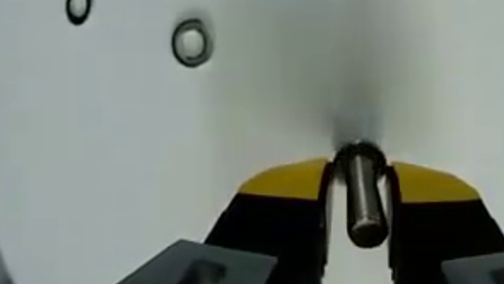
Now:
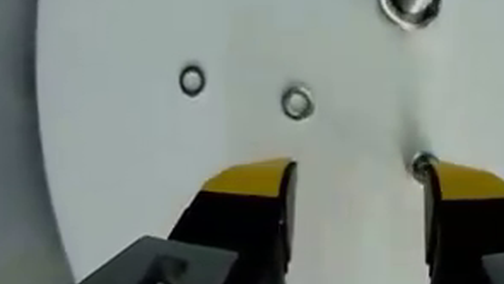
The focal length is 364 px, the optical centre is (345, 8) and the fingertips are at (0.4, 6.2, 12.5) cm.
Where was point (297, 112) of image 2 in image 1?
[190, 55]
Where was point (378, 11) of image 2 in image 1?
out of view
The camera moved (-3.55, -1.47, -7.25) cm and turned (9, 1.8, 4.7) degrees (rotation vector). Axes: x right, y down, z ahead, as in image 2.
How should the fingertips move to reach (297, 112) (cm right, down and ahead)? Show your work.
In image 1: (190, 55)
Lens distortion: large, but it mostly cancels out here
With the camera's turn undone = (190, 55) rotated by (-9, -1.8, -4.7) degrees = (177, 130)
Parallax in x = 177 - 297 = -120 px
Pixels from centre = 177 - 345 = -168 px
Depth = (focal length * move right - pixels from centre * move ahead) / parallax = (364 * (-3.55) - (-168) * (-7.25)) / (-120) = (-1292.2 - 1218) / (-120) = -2510.2 / (-120) = 20.9 cm
Right of the camera ≈ -2.8 cm
Down from the camera ≈ 6.2 cm
From the fingertips = (right, down, depth) - fingertips = (-2.8, 6.2, 20.9) - (0.4, 6.2, 12.5) = (-3.2, 0.0, 8.4) cm
Is that point where the fingertips would close? no
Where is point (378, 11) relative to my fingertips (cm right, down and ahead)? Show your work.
In image 1: out of view, so can't triangulate
Depth ≈ 22.2 cm
Right of the camera = (x - centre x) * depth / focal length = (378 - 345) * 22.2 / 364 = 2.0 cm
Down from the camera = (y - centre y) * depth / focal length = (11 - 8) * 22.2 / 364 = 0.2 cm
From the fingertips = (right, down, depth) - fingertips = (2.0, 0.2, 22.2) - (0.4, 6.2, 12.5) = (1.6, -6.0, 9.7) cm
Is that point where the fingertips would close? no
